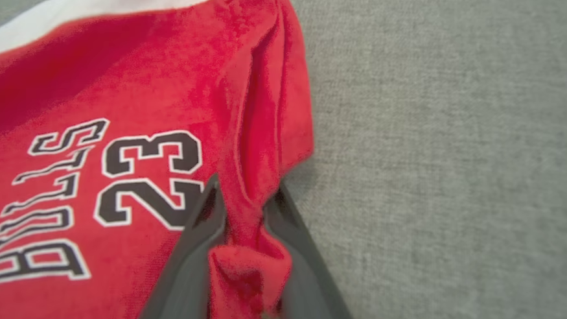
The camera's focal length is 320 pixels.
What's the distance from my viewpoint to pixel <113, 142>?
4.0 inches

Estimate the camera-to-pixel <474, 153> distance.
4.1 inches

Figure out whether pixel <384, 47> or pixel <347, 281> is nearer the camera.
Pixel <347, 281>

